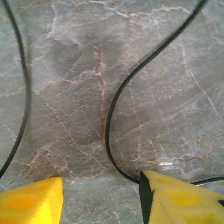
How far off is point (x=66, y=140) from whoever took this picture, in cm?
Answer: 8.7 centimetres.
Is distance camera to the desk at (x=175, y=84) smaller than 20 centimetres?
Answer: Yes.
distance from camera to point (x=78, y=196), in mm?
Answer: 96 millimetres.
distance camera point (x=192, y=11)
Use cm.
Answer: 7.9 centimetres.
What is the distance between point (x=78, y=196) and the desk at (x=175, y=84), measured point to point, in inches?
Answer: 2.9 inches.
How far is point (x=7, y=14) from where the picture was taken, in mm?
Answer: 69 millimetres.
